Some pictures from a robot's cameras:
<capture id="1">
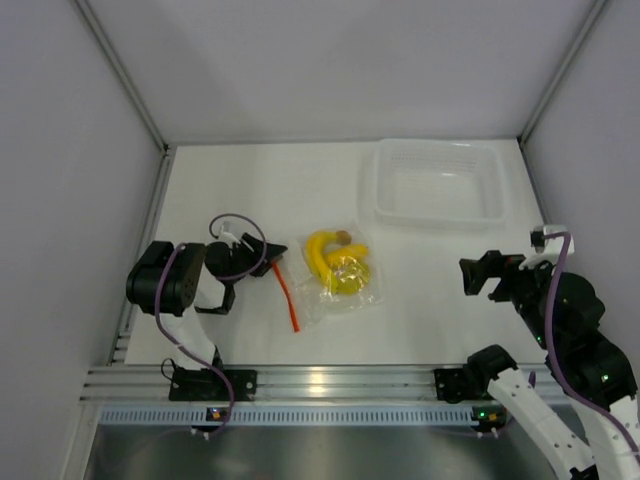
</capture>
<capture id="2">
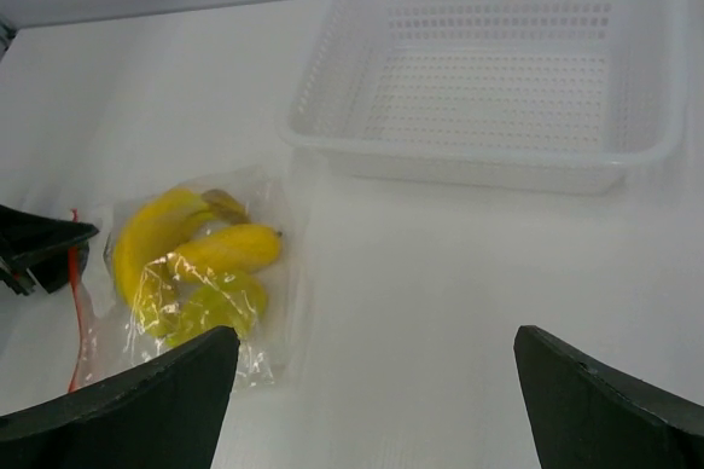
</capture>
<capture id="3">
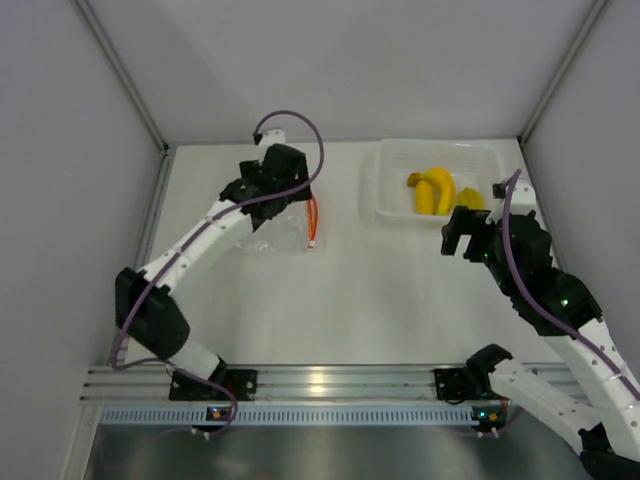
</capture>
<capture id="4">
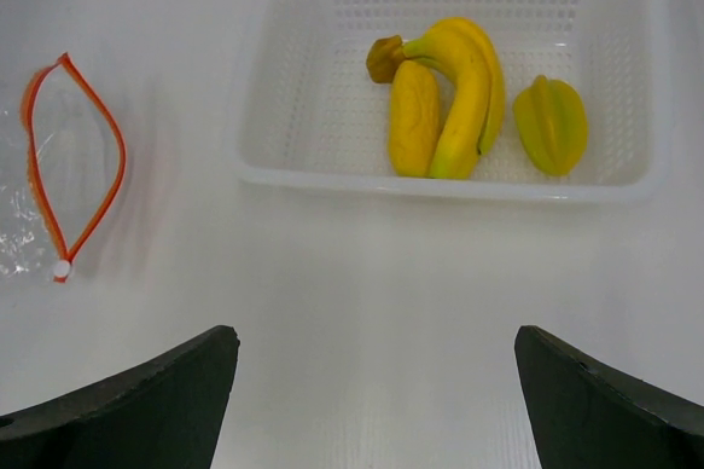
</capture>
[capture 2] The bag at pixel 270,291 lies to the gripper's left.
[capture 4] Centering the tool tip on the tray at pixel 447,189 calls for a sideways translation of 49 millimetres to the right.
